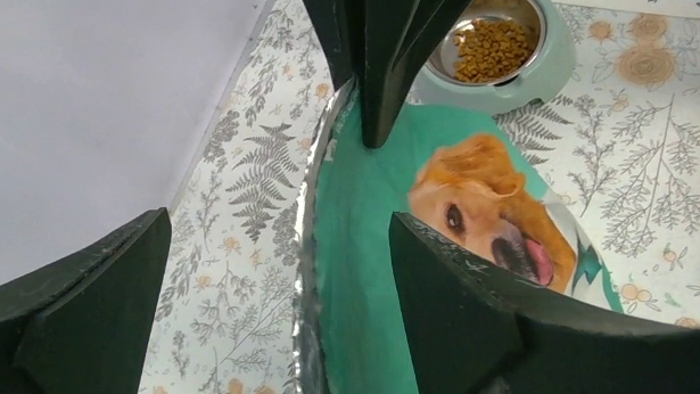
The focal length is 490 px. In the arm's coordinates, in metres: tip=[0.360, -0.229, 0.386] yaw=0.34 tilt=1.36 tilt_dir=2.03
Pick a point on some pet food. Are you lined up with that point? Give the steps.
Pet food: at (494, 44)
Going straight down, the gripper lands at: (477, 342)
Error right in the picture ≈ 0.070 m
Error up in the picture ≈ 0.287 m
Picture right, in the arm's axes = (cos(yaw), sin(yaw)) = (cos(0.34), sin(0.34)) = (0.943, 0.333)
Picture up, in the arm's axes = (-sin(yaw), cos(yaw)) = (-0.333, 0.943)
Move = error right * picture right + error up * picture up = 0.070 * (0.943, 0.333) + 0.287 * (-0.333, 0.943) = (-0.030, 0.294) m
Goal = tip + move = (0.360, -0.229) + (-0.030, 0.294) = (0.330, 0.065) m
Length of the move = sqrt((-0.030)^2 + 0.294^2) = 0.296 m
Lined up (within 0.02 m)? 0.296 >= 0.02, so no
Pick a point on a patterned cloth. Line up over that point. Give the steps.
Patterned cloth: at (642, 145)
Going straight down, the gripper lands at: (477, 342)
Error right in the picture ≈ 0.168 m
Error up in the picture ≈ 0.158 m
Picture right, in the arm's axes = (cos(yaw), sin(yaw)) = (cos(0.34), sin(0.34)) = (0.943, 0.333)
Picture up, in the arm's axes = (-sin(yaw), cos(yaw)) = (-0.333, 0.943)
Move = error right * picture right + error up * picture up = 0.168 * (0.943, 0.333) + 0.158 * (-0.333, 0.943) = (0.106, 0.205) m
Goal = tip + move = (0.360, -0.229) + (0.106, 0.205) = (0.466, -0.024) m
Length of the move = sqrt(0.106^2 + 0.205^2) = 0.231 m
Lined up to begin with (within 0.02 m)? 0.231 >= 0.02, so no
